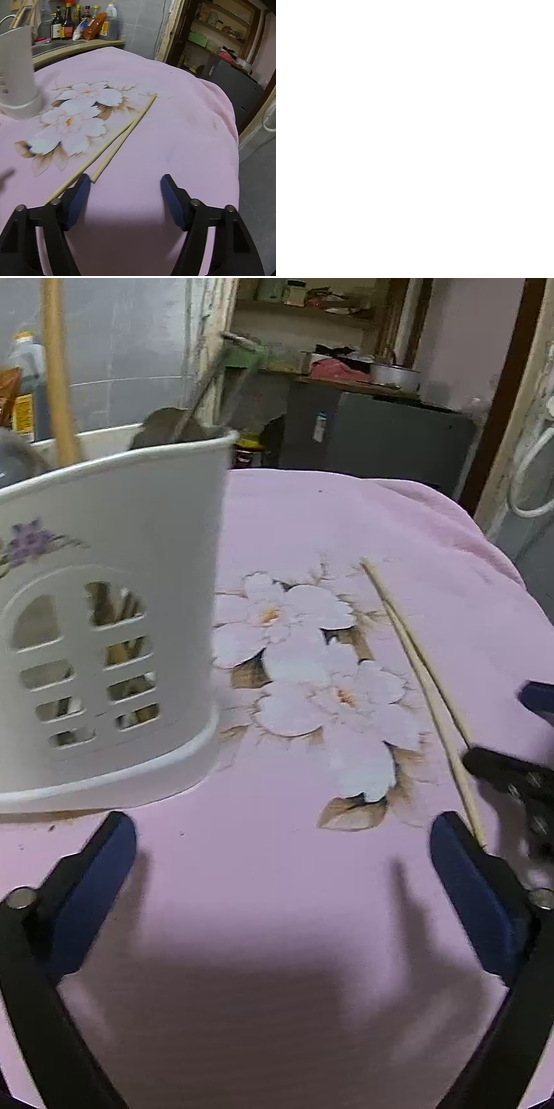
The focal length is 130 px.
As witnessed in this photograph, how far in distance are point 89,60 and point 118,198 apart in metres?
0.35

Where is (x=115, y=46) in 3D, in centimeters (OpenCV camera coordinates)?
(-11.2, -53.1, 60.9)

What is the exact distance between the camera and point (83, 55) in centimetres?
31.6

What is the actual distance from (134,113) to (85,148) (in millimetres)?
89

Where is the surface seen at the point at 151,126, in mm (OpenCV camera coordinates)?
(18, -16, 179)

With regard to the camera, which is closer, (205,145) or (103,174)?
(103,174)

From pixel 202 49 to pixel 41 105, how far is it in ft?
6.55

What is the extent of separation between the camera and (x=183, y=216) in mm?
68

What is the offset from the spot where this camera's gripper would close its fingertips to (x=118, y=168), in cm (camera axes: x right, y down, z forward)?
(-0.7, -0.9, 0.0)

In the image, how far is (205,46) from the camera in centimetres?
123.7

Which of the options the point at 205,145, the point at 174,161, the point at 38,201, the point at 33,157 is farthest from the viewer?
the point at 205,145

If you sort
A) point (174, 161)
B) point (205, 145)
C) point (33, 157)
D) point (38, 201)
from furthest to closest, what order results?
point (205, 145)
point (174, 161)
point (33, 157)
point (38, 201)

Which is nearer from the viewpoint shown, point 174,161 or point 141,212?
point 141,212

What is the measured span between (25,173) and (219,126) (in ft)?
0.99

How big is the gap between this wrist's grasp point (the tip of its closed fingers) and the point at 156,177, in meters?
0.03

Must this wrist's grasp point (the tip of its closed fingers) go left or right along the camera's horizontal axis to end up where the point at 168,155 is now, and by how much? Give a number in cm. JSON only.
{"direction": "right", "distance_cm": 4.9}

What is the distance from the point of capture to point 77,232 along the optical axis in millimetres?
78

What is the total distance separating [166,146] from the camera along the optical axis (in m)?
0.16

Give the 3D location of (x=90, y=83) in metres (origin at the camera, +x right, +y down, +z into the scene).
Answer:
(-0.086, -0.101, 0.216)

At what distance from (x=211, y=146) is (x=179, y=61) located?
1.55 m

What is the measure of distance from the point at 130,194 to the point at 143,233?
3.9 cm

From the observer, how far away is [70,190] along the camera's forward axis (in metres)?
0.08

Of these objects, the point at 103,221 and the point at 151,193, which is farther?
the point at 151,193

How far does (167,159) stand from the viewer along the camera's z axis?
148 mm

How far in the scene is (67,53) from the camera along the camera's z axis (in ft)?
1.18

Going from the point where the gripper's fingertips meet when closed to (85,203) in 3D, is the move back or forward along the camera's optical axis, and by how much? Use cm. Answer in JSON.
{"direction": "back", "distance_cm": 3.0}

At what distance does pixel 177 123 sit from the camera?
0.20m
